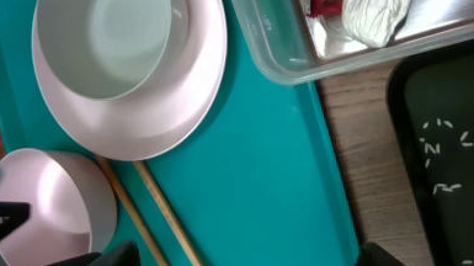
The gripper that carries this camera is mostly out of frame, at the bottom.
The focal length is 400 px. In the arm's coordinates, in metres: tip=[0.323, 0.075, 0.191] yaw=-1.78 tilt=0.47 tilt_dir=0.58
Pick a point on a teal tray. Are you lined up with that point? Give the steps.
Teal tray: pixel (248, 177)
Where the gripper would land: (343, 138)
Error right in the picture ~ -0.071 m
Error up in the picture ~ -0.035 m
Picture right, in the arm's axes = (cos(yaw), sin(yaw)) = (cos(-1.78), sin(-1.78)) = (-0.208, -0.978)
Picture up, in the arm's axes = (-sin(yaw), cos(yaw)) = (0.978, -0.208)
Move = error right * picture right + error up * picture up = -0.071 * (-0.208, -0.978) + (-0.035) * (0.978, -0.208) = (-0.019, 0.077) m
Target = tip + move = (0.323, 0.075) + (-0.019, 0.077) = (0.304, 0.152) m
Length of the move = sqrt((-0.019)**2 + 0.077**2) = 0.079 m
Lined up (within 0.02 m)? 0.079 >= 0.02, so no
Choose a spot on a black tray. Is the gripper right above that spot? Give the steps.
Black tray: pixel (451, 85)
Where the gripper would land: (343, 138)
Error right in the picture ~ 0.066 m
Error up in the picture ~ 0.037 m
Picture right, in the arm's axes = (cos(yaw), sin(yaw)) = (cos(-1.78), sin(-1.78)) = (-0.208, -0.978)
Picture up, in the arm's axes = (-sin(yaw), cos(yaw)) = (0.978, -0.208)
Move = error right * picture right + error up * picture up = 0.066 * (-0.208, -0.978) + 0.037 * (0.978, -0.208) = (0.022, -0.072) m
Target = tip + move = (0.323, 0.075) + (0.022, -0.072) = (0.345, 0.003) m
Length of the move = sqrt(0.022**2 + (-0.072)**2) = 0.075 m
Lined up (within 0.02 m)? 0.075 >= 0.02, so no
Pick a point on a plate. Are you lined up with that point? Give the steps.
Plate: pixel (128, 128)
Where the gripper would land: (343, 138)
Error right in the picture ~ -0.176 m
Error up in the picture ~ -0.001 m
Picture right, in the arm's axes = (cos(yaw), sin(yaw)) = (cos(-1.78), sin(-1.78)) = (-0.208, -0.978)
Picture up, in the arm's axes = (-sin(yaw), cos(yaw)) = (0.978, -0.208)
Move = error right * picture right + error up * picture up = -0.176 * (-0.208, -0.978) + (-0.001) * (0.978, -0.208) = (0.036, 0.172) m
Target = tip + move = (0.323, 0.075) + (0.036, 0.172) = (0.359, 0.247) m
Length of the move = sqrt(0.036**2 + 0.172**2) = 0.176 m
Lined up (within 0.02 m)? 0.176 >= 0.02, so no
